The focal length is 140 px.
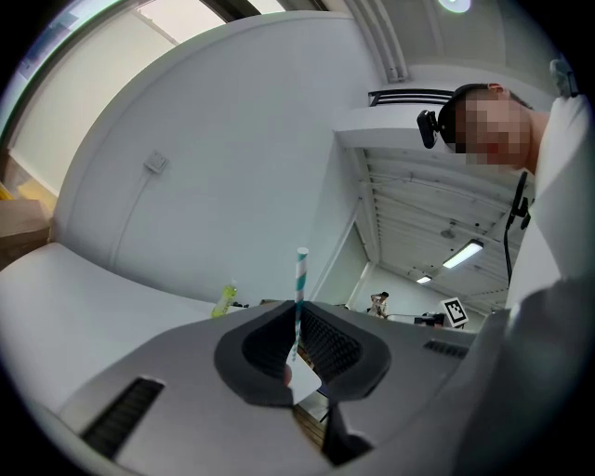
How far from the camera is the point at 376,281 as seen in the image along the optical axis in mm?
4771

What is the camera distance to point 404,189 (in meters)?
1.502

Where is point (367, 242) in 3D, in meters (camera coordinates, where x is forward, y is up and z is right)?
(3.303, -0.151, 1.774)

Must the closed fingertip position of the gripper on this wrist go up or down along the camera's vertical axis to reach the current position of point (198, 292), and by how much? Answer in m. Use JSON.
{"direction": "down", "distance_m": 0.279}

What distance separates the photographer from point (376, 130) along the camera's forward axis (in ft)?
2.833

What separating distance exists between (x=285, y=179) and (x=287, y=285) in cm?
96.3

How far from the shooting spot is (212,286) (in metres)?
0.758

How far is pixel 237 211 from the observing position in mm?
740

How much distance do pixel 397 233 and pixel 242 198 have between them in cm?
300.2

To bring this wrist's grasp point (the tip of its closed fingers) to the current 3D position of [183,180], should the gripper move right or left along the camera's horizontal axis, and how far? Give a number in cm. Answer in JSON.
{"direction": "left", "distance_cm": 50.8}

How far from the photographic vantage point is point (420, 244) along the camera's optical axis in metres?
2.331

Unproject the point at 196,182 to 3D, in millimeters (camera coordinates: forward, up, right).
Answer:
(540, 246, -460)

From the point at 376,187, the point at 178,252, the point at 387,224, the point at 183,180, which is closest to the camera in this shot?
the point at 183,180

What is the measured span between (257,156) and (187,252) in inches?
25.01

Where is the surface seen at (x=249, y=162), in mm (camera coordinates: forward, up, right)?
(689, 402, -257)

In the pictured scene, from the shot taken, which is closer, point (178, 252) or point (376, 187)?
point (178, 252)

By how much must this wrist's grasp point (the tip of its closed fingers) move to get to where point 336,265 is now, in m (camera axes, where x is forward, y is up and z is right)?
(2.502, -0.511, 0.742)

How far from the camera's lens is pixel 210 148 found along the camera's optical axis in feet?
1.724

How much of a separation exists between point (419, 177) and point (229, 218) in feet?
6.250

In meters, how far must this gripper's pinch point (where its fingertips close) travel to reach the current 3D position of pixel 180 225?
0.710

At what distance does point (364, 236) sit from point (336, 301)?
1.901 metres

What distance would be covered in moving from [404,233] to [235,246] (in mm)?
2958

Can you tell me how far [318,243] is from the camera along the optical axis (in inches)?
57.97

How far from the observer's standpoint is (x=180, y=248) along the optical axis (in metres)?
0.571

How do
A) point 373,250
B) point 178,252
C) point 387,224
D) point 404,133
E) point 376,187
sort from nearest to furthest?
point 178,252
point 404,133
point 376,187
point 387,224
point 373,250

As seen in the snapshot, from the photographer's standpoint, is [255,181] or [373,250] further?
[373,250]

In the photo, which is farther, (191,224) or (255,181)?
(255,181)
